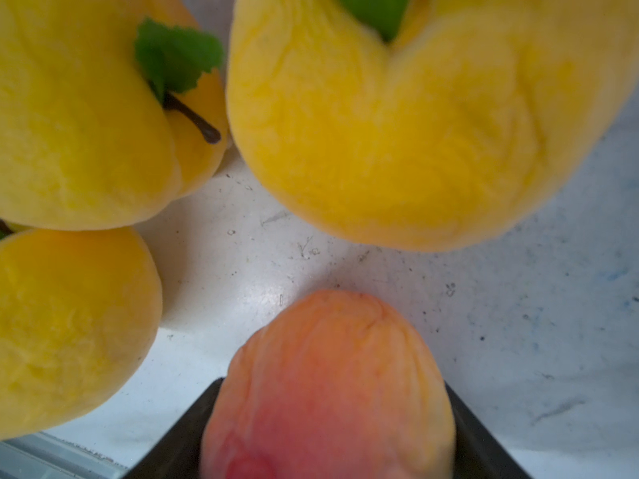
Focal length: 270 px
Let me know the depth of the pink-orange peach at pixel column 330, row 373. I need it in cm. 6.2 centimeters
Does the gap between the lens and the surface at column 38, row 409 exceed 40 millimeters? yes
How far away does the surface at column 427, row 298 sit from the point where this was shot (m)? 0.104 meters
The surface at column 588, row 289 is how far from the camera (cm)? 8.9 centimeters
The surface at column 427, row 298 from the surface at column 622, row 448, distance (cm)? 8.3 centimeters
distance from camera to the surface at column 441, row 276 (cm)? 10.2 centimeters
